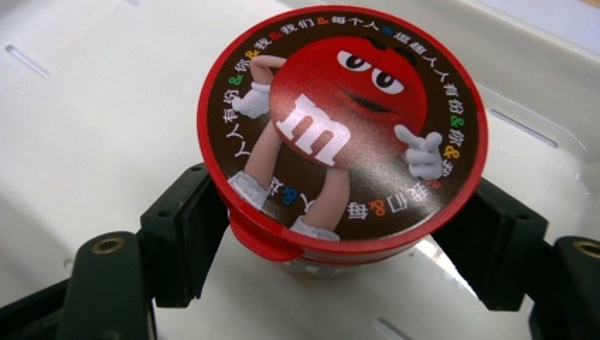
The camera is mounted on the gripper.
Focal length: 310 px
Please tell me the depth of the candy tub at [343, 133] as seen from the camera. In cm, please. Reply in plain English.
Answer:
From the lens, the candy tub at [343, 133] is about 6.7 centimetres away.
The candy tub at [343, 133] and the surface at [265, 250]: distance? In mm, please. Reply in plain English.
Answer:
distance from the candy tub at [343, 133] to the surface at [265, 250] is roughly 31 millimetres
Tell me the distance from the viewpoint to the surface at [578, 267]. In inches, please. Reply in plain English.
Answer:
The camera is separated from the surface at [578, 267] by 2.3 inches.
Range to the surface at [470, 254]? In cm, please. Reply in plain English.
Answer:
The depth of the surface at [470, 254] is 7.7 centimetres.
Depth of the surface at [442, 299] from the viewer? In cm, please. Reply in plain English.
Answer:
In this image, the depth of the surface at [442, 299] is roughly 12.3 centimetres.
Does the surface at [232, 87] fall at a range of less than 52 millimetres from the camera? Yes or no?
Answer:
no
